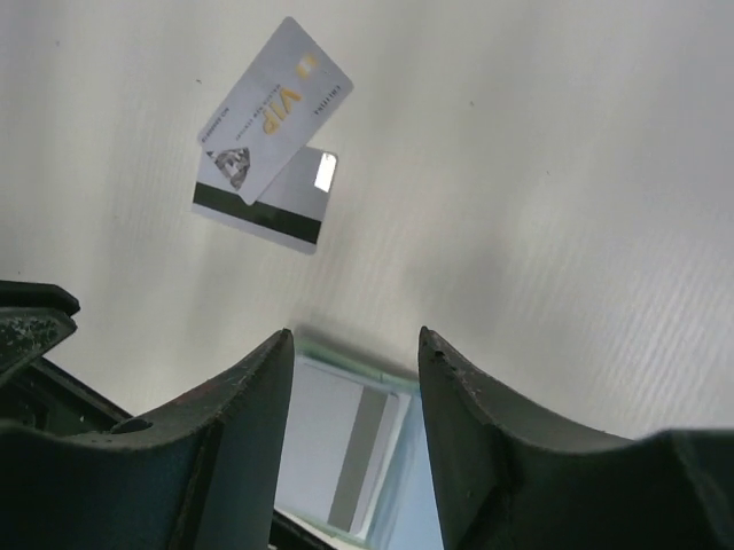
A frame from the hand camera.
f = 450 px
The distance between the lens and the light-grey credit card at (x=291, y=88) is 23.0 cm.
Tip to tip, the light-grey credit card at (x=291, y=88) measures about 8.9 cm.
